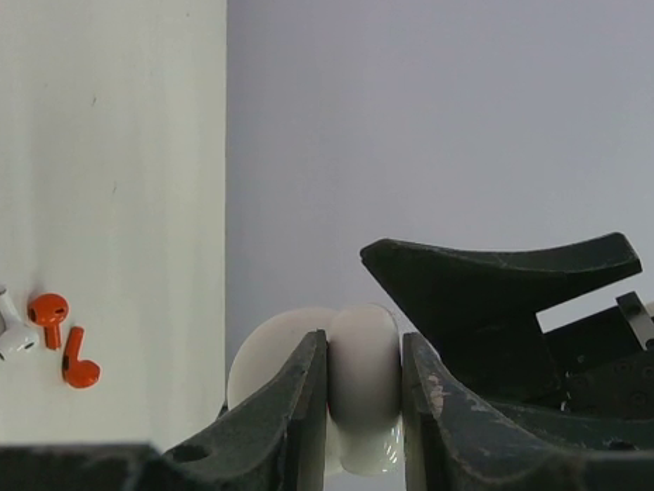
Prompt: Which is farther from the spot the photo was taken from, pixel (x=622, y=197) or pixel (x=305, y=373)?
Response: pixel (x=622, y=197)

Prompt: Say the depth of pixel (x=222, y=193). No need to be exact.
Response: 707 mm

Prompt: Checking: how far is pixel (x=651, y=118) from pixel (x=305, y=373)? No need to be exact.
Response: 834 mm

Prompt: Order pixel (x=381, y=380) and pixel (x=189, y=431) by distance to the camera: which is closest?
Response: pixel (x=381, y=380)

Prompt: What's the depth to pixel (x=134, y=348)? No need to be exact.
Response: 402 mm

